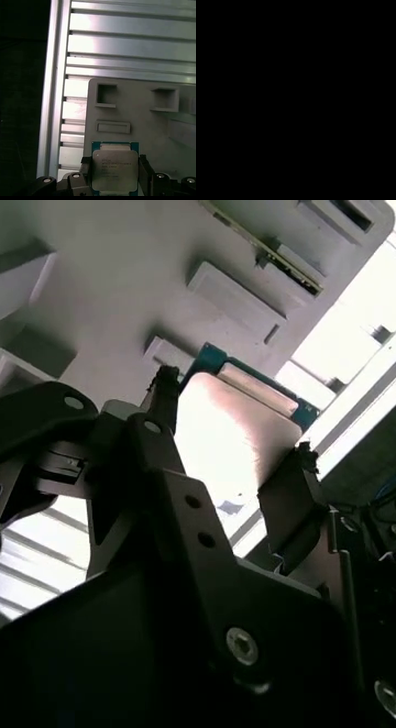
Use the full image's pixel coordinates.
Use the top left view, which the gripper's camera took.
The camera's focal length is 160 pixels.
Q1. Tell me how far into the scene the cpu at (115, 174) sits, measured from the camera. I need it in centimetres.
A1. 14.8 cm

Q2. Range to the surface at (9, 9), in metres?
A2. 1.148 m

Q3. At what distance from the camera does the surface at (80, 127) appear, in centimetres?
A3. 28.8 cm

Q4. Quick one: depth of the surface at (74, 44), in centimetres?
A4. 29.3 cm

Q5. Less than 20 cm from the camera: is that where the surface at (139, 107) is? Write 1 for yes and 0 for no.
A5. 0

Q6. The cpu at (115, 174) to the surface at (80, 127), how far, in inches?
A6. 5.9 in

